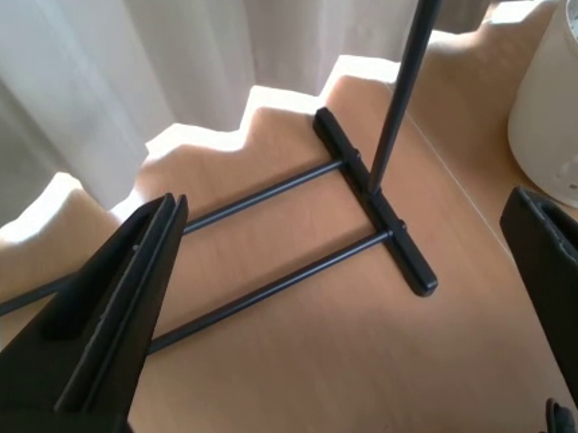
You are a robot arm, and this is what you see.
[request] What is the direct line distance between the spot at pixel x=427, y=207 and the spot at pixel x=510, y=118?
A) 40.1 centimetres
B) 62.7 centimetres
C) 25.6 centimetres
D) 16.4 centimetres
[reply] C
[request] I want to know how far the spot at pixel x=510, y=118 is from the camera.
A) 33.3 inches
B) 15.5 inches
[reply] A
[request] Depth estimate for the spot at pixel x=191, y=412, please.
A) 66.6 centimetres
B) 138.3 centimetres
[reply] A
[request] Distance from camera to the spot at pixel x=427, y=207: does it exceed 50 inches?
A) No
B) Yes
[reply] A
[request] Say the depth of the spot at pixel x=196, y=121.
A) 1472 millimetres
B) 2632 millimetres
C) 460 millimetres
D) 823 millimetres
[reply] D
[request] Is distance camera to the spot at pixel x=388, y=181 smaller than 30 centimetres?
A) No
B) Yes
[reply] A
